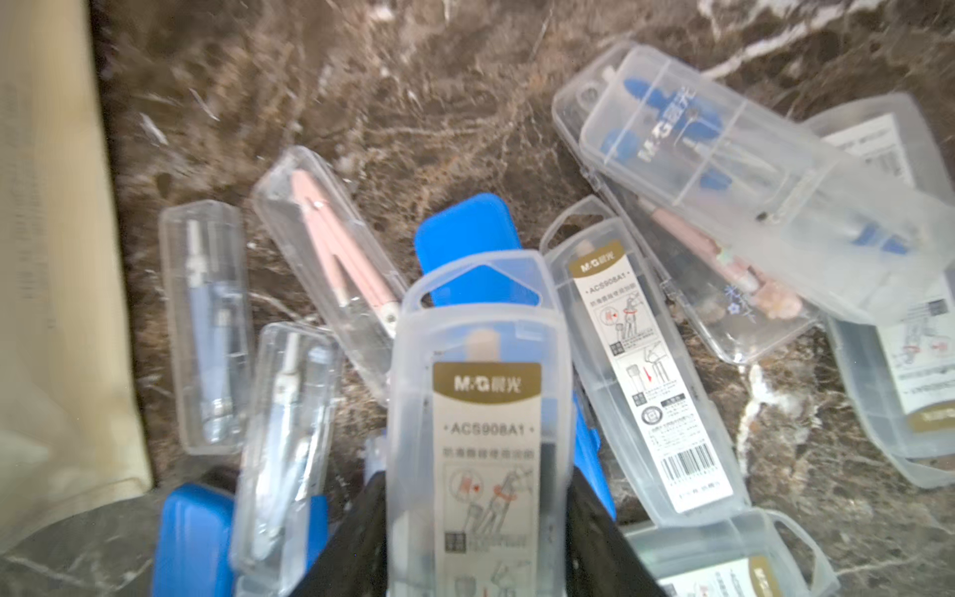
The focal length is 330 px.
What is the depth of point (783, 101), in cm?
14.8
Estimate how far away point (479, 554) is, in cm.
7.2
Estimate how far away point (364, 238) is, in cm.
18.0
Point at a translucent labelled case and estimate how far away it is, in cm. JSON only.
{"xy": [200, 229], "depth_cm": 19.8}
